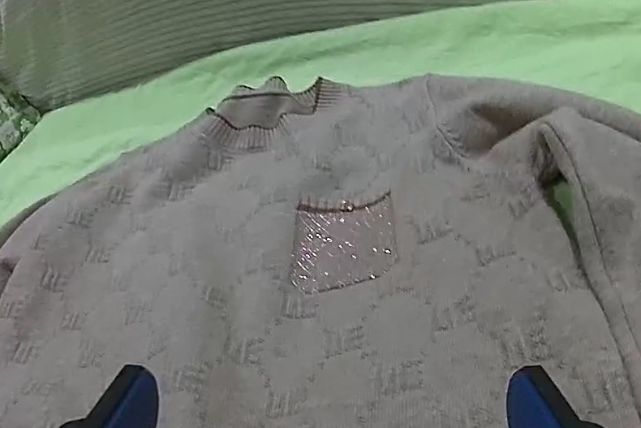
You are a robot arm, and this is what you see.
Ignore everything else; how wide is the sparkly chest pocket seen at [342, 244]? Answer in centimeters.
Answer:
7.3 centimeters
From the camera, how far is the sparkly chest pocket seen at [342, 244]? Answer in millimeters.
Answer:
341 millimeters
